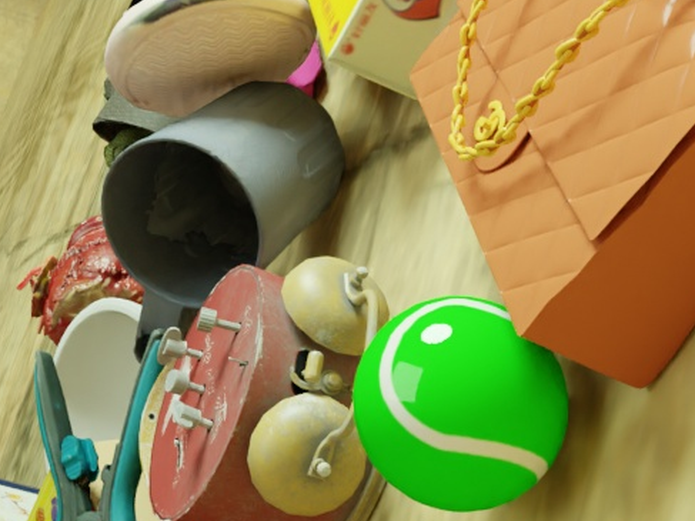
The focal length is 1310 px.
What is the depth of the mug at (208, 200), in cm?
64.1
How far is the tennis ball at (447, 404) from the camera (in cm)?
40.1
